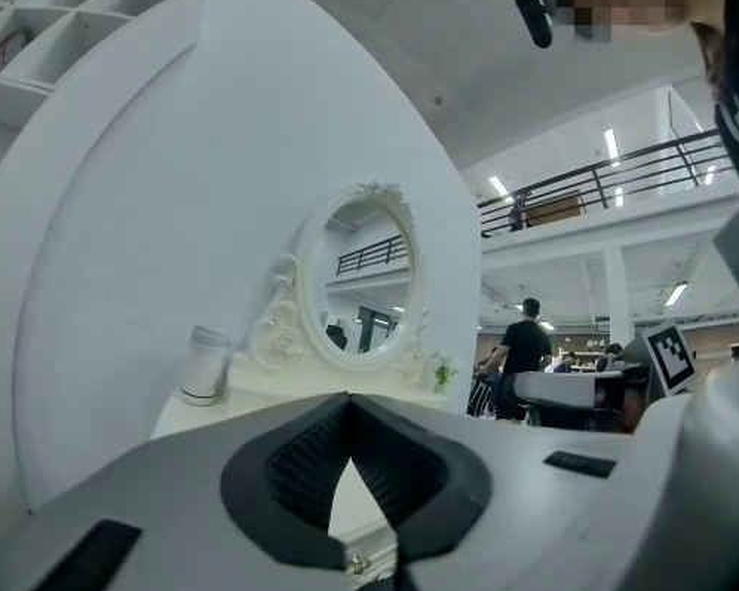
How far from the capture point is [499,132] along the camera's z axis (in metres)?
3.62

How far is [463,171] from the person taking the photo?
459.0 cm

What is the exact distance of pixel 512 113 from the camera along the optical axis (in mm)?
3175

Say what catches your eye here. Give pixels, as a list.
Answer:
- knob (356, 567)

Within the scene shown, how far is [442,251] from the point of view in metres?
1.15

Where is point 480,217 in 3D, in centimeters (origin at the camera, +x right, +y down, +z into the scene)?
(83.1, -56.8, 152.4)

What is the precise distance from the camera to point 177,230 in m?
0.46

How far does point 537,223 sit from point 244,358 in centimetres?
433.3

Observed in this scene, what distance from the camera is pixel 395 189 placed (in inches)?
32.49

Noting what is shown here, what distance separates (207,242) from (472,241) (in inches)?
57.14

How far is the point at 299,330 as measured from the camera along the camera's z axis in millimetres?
612

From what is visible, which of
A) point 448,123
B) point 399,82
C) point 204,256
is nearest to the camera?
point 204,256

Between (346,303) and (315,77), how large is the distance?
1046mm

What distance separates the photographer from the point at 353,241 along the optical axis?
0.80 metres

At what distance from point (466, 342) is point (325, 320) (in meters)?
0.90

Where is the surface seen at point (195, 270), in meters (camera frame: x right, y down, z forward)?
(-0.463, -0.059, 0.492)

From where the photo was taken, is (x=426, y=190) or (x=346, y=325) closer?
(x=346, y=325)

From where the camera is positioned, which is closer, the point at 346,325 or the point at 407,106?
the point at 346,325
